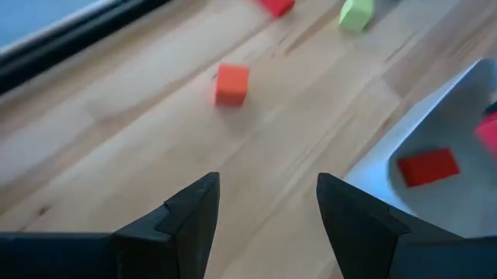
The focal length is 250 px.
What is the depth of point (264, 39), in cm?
30.1
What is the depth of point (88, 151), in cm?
23.0
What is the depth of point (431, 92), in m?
0.317
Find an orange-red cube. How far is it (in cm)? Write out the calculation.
Location: (231, 83)
Opposite edges: (228, 107), (233, 64)
Size in the image = sqrt((233 - 228)^2 + (107 - 64)^2) = 43 px
Actual size: about 4.3 cm
Depth = focal length * actual size / size in the image = 250 * 4.3 / 43 = 25.0 cm
